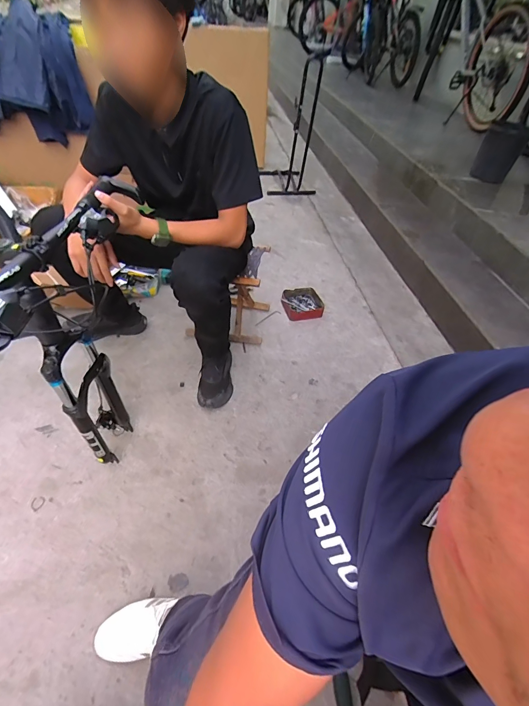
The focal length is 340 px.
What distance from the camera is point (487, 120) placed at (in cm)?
219.5

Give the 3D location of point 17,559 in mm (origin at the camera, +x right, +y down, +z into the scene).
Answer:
(-591, 493, 784)

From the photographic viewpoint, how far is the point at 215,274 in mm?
816

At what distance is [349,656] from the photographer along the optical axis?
210 mm

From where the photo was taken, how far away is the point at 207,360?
1121 mm

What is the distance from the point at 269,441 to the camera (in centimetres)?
105.5

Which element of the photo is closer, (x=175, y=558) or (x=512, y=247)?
(x=175, y=558)

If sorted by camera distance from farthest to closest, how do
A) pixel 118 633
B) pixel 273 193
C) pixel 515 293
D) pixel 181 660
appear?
pixel 273 193 → pixel 515 293 → pixel 118 633 → pixel 181 660

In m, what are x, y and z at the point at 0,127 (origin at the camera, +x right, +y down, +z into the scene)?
(-1.035, -0.882, 1.358)

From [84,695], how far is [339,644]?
765mm

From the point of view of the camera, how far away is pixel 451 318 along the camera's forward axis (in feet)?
4.497

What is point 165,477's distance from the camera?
0.945 meters

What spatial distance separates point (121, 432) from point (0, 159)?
4.415 ft

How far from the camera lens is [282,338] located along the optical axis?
1.388 meters

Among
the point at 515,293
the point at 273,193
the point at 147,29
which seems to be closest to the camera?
the point at 147,29

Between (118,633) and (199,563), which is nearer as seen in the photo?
(118,633)

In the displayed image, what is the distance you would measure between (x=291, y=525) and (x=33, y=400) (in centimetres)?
118.2

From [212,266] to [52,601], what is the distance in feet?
2.784

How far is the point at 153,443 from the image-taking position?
1.019 metres

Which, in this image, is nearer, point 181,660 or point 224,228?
point 181,660

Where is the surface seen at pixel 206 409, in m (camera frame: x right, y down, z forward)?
(-0.193, 0.190, 1.124)

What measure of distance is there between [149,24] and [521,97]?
2307mm

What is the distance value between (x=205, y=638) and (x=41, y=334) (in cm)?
61.0
